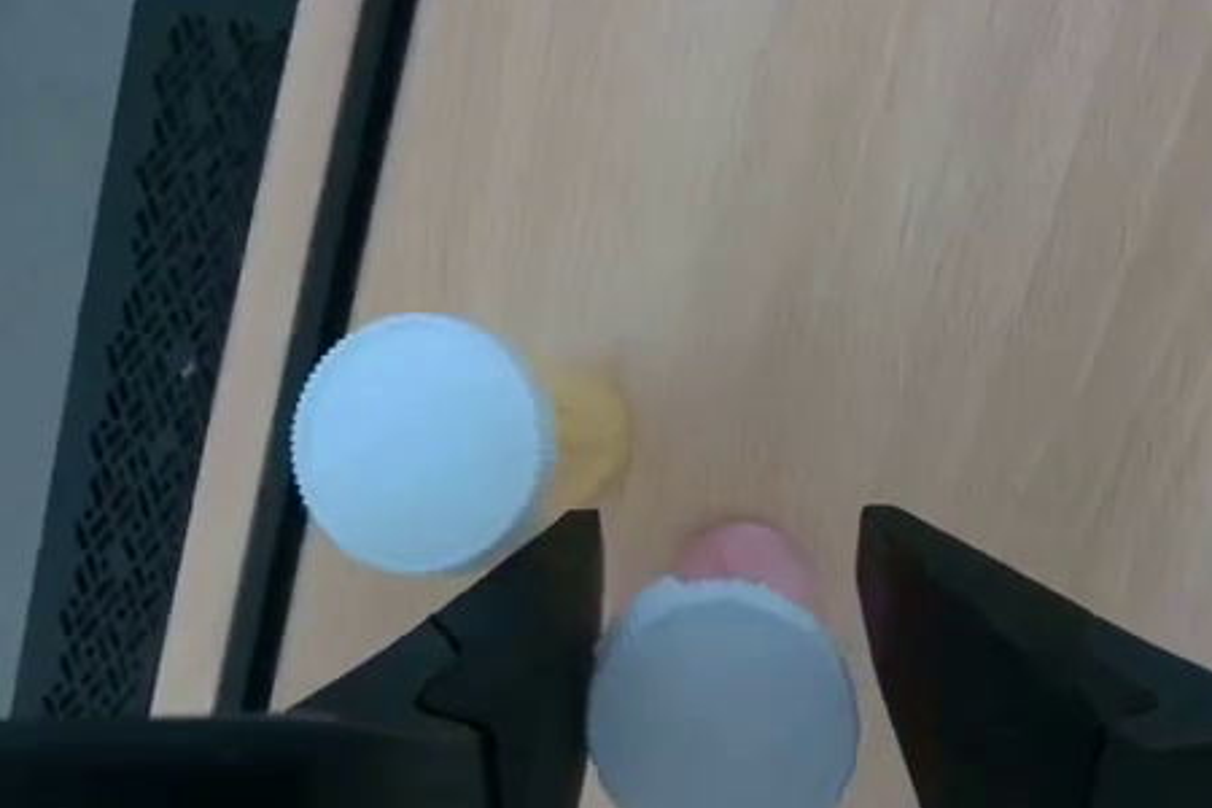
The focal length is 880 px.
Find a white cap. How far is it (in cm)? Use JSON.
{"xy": [421, 416], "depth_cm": 8.5}
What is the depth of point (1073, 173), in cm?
13.9
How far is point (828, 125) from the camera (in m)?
0.14
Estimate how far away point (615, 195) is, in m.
0.15
